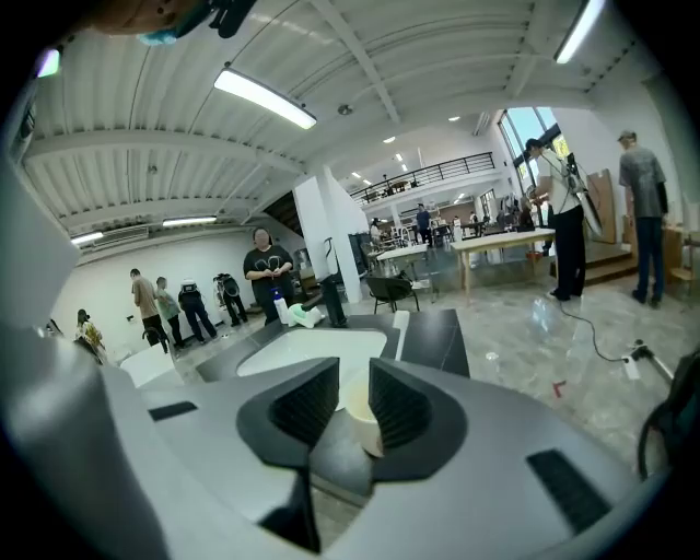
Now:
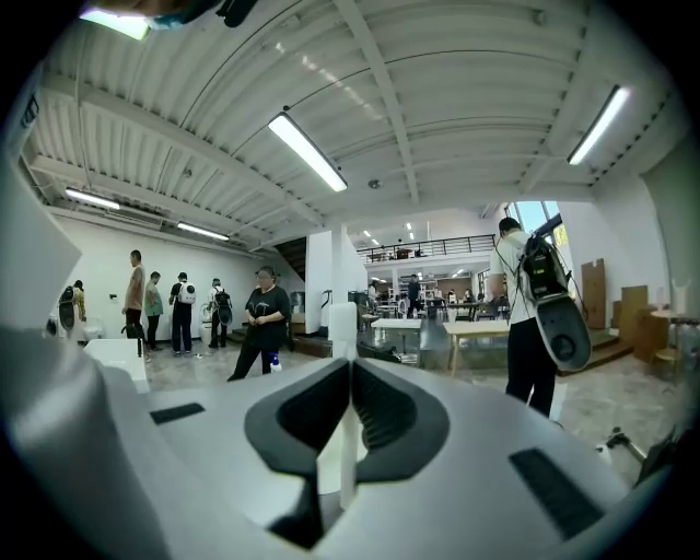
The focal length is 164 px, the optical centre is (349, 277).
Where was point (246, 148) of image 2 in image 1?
[201, 118]
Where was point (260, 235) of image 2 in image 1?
[246, 204]
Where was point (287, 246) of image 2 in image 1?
[276, 207]
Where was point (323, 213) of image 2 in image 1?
[301, 160]
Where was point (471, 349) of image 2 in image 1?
[483, 266]
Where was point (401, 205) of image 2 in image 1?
[382, 128]
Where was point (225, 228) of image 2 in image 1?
[209, 208]
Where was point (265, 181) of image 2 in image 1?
[231, 144]
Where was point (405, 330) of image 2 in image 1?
[412, 256]
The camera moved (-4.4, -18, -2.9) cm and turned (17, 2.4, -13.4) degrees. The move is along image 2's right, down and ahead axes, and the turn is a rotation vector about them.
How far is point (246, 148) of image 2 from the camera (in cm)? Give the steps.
Same point in image 1: (201, 118)
Lens distortion: too large to triangulate
Depth by eye ≈ 139.3 cm
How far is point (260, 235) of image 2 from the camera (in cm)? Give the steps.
Same point in image 1: (246, 204)
Lens distortion: too large to triangulate
Depth by eye ≈ 372.0 cm
